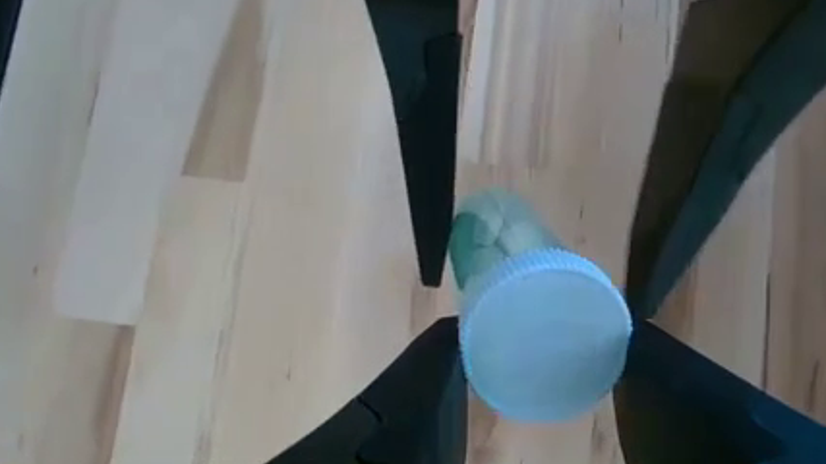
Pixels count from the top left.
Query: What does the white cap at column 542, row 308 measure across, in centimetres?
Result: 2.5 cm
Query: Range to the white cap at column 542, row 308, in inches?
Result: 3.5 in
